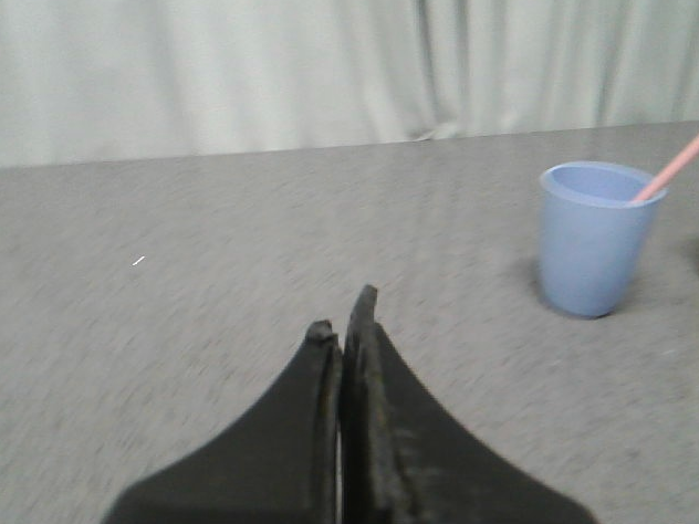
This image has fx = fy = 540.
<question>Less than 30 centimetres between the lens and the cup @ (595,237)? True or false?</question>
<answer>False.</answer>
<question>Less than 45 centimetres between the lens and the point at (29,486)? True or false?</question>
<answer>True.</answer>
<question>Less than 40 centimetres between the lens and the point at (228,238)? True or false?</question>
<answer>False.</answer>
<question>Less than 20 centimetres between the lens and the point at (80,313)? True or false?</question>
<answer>False.</answer>
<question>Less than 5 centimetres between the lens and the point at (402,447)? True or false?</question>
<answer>False.</answer>
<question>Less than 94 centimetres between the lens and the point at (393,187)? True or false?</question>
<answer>True.</answer>
